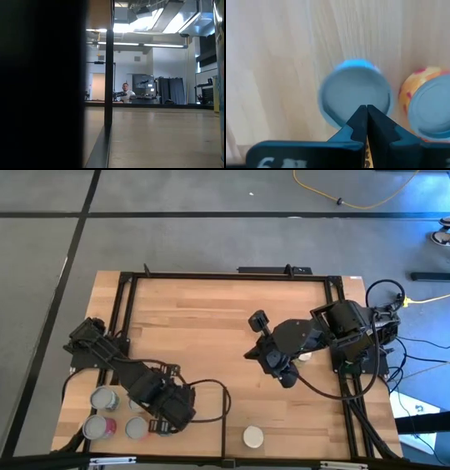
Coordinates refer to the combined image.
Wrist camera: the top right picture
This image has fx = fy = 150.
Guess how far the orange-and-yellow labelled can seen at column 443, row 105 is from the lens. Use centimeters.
The depth is 12.7 centimeters.
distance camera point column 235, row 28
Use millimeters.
309 millimeters from the camera.
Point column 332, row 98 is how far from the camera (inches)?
About 5.6 inches.
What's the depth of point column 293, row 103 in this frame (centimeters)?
Close to 34.7 centimeters.
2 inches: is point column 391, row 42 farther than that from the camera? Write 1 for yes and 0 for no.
1
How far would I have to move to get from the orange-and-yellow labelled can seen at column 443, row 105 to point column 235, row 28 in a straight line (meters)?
About 0.368 meters apart.
